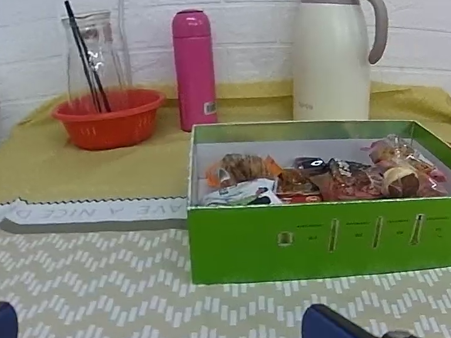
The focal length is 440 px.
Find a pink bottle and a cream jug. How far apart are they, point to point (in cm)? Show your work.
Pink bottle: pixel (194, 68), depth ≈ 67.9 cm
Cream jug: pixel (333, 44), depth ≈ 60.5 cm
Offset in the image plane ≈ 21.2 cm
Depth offset = 67.9 - 60.5 = 7.4 cm
Distance = √(offset in the image plane² + depth offset²) = √(21.2² + 7.4²) = 22.5 cm
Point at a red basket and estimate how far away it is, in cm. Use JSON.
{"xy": [108, 119], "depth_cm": 62.7}
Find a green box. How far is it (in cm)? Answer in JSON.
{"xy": [344, 242], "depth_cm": 31.6}
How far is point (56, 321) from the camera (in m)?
0.321
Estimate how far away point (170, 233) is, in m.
0.424
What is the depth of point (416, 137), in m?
0.469
